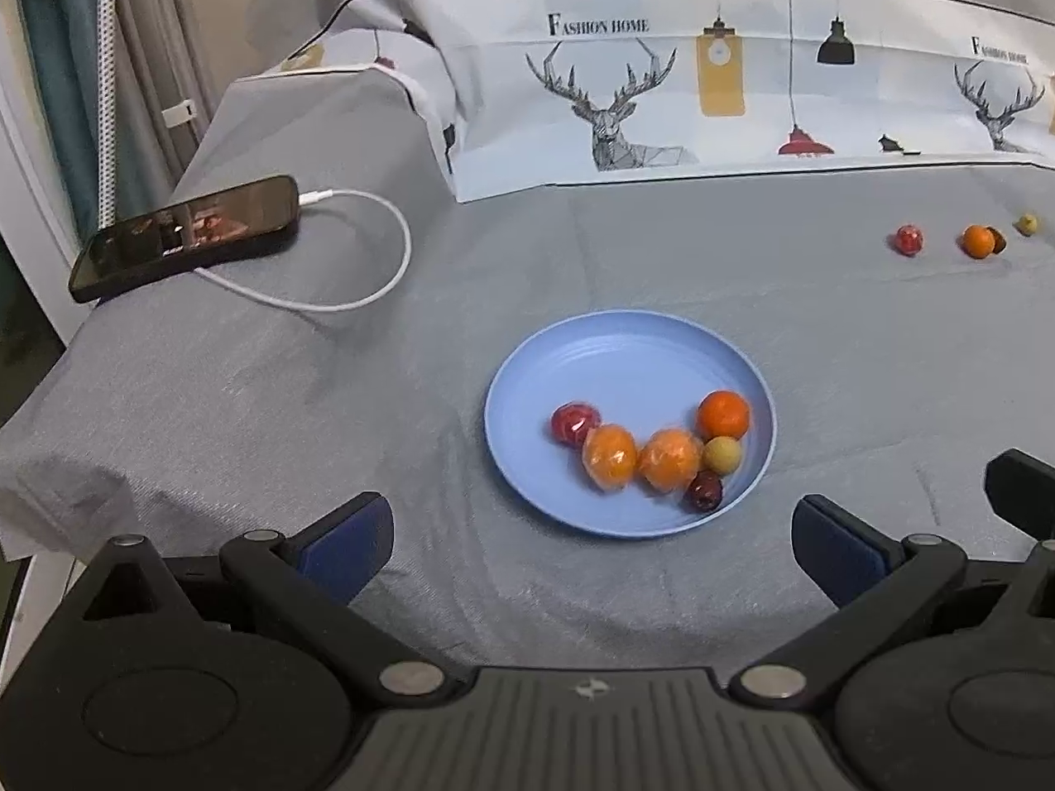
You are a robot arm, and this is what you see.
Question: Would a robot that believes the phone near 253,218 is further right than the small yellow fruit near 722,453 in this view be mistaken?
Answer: yes

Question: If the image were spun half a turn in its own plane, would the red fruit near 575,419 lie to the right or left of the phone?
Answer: left

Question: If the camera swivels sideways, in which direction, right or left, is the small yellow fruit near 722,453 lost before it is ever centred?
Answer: left

